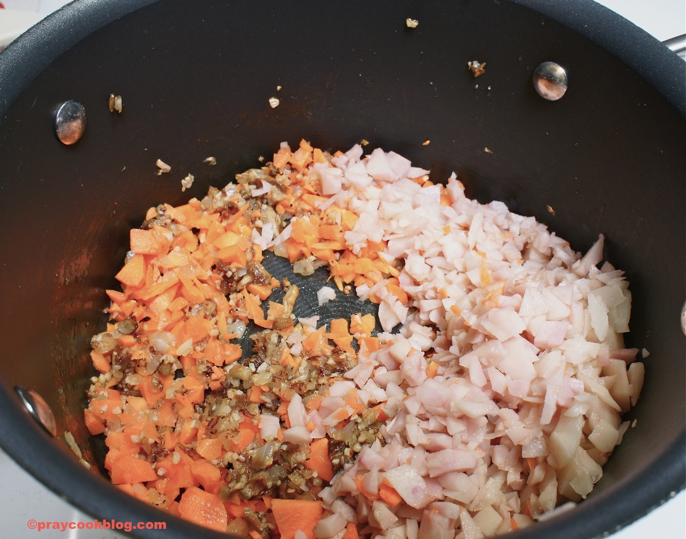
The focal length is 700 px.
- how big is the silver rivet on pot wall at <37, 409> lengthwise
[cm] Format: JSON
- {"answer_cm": 1.4}
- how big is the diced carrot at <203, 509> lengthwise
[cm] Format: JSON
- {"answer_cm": 1.5}
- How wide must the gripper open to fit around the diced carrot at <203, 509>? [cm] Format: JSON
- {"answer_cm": 1.0}
